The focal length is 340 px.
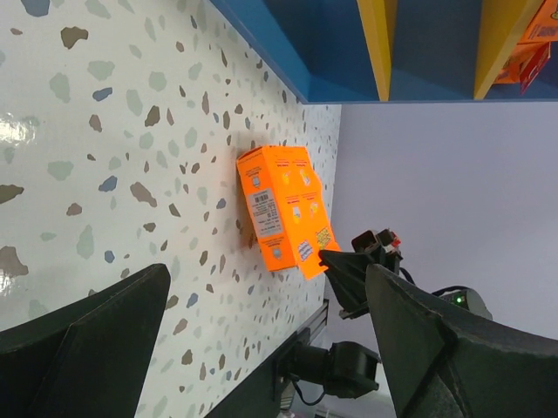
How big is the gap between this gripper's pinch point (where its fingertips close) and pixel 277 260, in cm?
23.9

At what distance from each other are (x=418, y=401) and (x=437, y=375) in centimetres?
1.7

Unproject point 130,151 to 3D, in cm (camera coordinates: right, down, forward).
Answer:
(-10.9, -4.3, 23.9)

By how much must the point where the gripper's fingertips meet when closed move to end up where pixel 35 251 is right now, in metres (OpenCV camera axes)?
(-0.127, -0.003, 0.034)

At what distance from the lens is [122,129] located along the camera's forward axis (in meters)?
0.231

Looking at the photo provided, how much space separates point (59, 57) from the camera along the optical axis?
18.6 cm

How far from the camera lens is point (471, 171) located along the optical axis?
800 millimetres

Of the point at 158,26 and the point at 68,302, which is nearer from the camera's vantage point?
the point at 68,302

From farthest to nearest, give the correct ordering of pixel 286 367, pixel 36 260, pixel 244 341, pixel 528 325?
pixel 528 325 > pixel 286 367 > pixel 244 341 > pixel 36 260

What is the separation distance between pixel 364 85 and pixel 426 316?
510 millimetres

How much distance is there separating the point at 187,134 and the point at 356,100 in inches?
13.22

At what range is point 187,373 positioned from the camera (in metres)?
0.329

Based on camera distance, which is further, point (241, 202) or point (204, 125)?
point (241, 202)

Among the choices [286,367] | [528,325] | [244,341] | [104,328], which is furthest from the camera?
[528,325]

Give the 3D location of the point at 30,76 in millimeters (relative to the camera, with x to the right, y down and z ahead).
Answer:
(-130, -70, 173)

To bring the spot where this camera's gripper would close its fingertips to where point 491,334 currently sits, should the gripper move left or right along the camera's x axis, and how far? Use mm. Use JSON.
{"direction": "right", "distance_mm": 52}

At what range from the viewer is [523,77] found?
43.8cm

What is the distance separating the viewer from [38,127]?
0.178m

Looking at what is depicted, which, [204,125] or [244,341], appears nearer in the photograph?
[204,125]

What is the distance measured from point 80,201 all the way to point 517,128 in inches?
34.83

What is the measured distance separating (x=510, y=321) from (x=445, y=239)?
0.753 ft

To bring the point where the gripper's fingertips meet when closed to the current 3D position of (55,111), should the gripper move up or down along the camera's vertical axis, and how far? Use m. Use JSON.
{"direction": "up", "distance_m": 0.080}

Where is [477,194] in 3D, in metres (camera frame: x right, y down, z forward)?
(0.454, -0.040, 0.794)

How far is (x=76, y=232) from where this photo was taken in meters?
0.205

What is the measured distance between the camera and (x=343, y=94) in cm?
55.2

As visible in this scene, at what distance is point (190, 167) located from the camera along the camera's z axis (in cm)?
30.6

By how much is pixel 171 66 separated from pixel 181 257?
161mm
